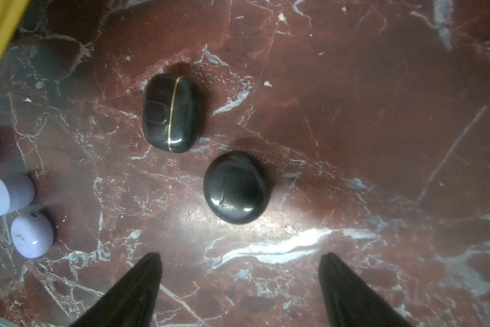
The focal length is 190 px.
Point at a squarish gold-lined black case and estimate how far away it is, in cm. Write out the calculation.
Location: (172, 114)
Opposite edges: (143, 110), (200, 117)
Span in pixels = sqrt((200 - 143)^2 + (117 - 110)^2) = 57 px
True span ≈ 4.2 cm
Depth = focal length * true span / span in pixels = 190 * 4.2 / 57 = 14.0 cm
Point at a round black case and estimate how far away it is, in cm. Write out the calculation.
Location: (236, 187)
Opposite edges: (221, 155), (252, 221)
Span in pixels = sqrt((252 - 221)^2 + (221 - 155)^2) = 73 px
True span ≈ 4.8 cm
Depth = focal length * true span / span in pixels = 190 * 4.8 / 73 = 12.5 cm
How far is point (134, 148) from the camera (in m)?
0.179
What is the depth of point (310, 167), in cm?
13.5
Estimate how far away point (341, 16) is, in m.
0.118
